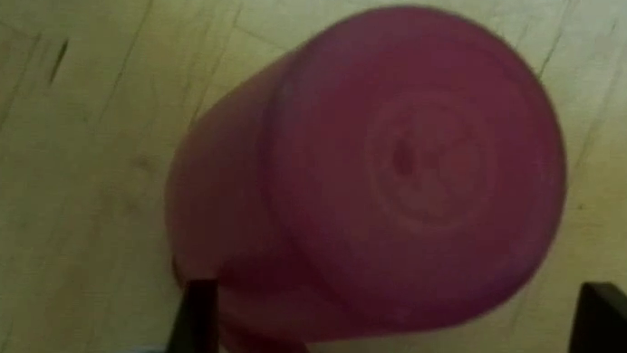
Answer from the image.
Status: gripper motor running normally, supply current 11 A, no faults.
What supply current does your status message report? 11 A
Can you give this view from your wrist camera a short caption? Pink cup lying on a wooden surface
Which is closest to the camera between point (188, 9) and the plain purple-pink plastic tumbler at (418, 160)? plain purple-pink plastic tumbler at (418, 160)
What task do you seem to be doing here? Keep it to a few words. Possibly picking up a cup
depth from camera for point (487, 156)
Report lengths in mm. Digits only. 121
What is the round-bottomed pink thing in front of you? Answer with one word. Cup
